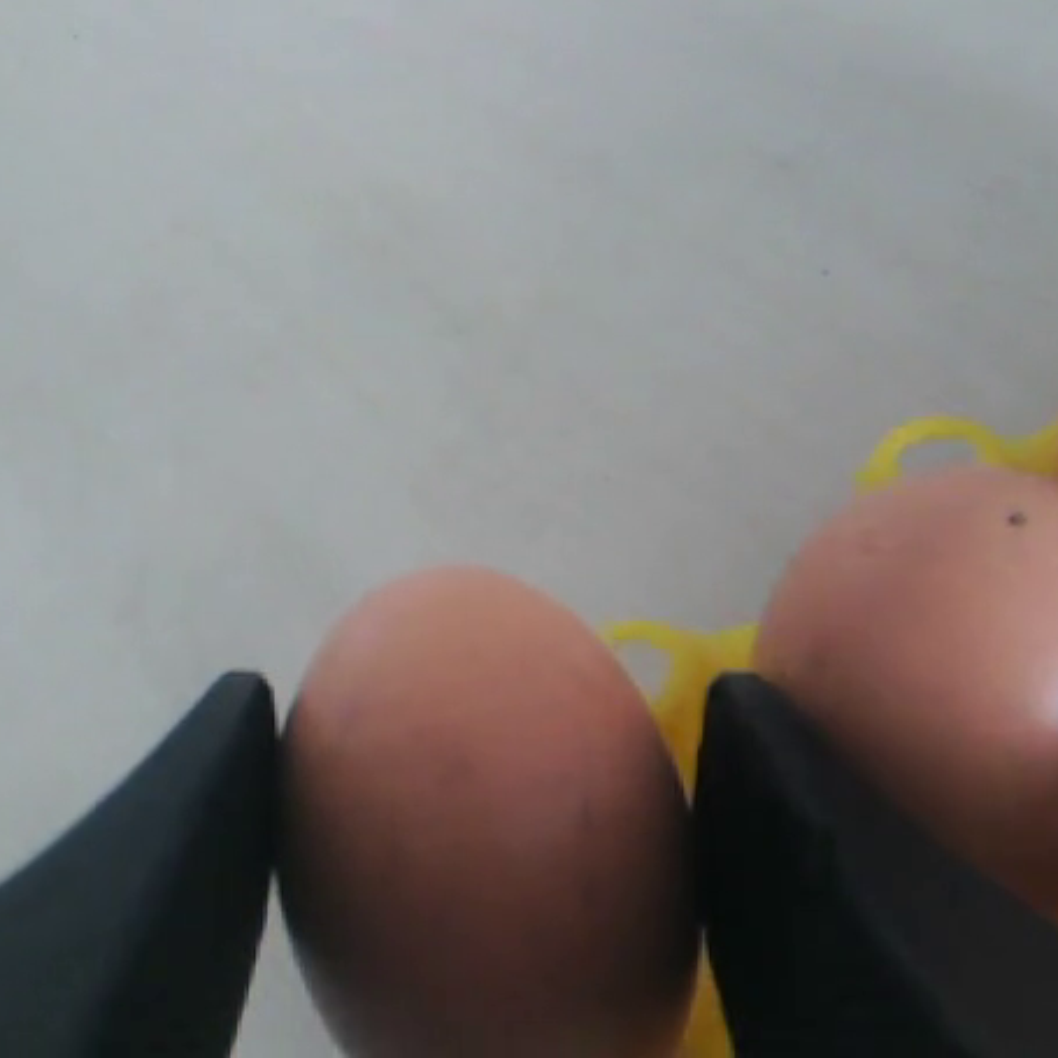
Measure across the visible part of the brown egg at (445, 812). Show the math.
Physical size ≈ 3.8 cm
Opposite edges: (284, 812), (687, 812)
Size in the image = 687 − 284 = 403 px
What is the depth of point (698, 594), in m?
0.200
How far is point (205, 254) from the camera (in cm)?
29.5
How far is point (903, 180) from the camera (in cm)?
25.4
